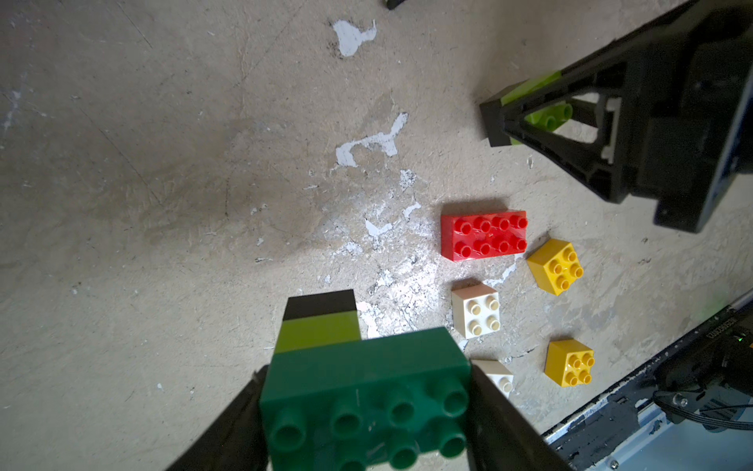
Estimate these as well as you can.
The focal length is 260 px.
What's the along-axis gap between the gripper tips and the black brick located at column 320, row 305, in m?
approx. 0.030m

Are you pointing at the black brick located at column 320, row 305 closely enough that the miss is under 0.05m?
yes

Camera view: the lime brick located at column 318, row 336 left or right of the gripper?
left

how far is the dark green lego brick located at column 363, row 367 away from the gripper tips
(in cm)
approx. 1.8cm

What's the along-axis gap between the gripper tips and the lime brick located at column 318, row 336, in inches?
approx. 0.3in

